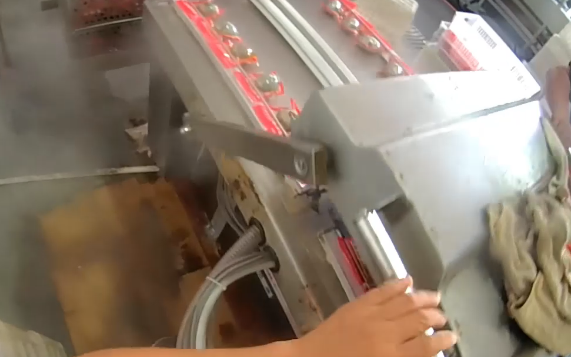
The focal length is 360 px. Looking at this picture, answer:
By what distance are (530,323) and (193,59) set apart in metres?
0.773

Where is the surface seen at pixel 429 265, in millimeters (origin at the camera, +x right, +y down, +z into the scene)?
(161, 87, 368)

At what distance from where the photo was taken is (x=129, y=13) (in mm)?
973

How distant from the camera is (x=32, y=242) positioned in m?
1.081

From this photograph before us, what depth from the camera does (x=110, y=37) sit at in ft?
3.401

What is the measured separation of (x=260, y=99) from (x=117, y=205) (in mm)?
817

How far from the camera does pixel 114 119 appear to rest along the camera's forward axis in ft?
4.576

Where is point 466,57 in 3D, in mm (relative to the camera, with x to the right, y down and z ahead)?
(863, -580, 1475)

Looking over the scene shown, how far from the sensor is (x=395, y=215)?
1.306 feet

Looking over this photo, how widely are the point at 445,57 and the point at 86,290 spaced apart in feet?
5.897

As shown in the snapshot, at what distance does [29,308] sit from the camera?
1.017m

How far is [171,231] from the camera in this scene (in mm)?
1327

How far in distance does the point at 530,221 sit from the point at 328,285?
1.170 ft

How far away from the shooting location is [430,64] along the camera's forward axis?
1.470 meters

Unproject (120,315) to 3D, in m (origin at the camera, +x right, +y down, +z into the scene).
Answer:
(-0.569, 0.476, 1.107)

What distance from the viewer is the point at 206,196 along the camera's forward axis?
3.954 feet
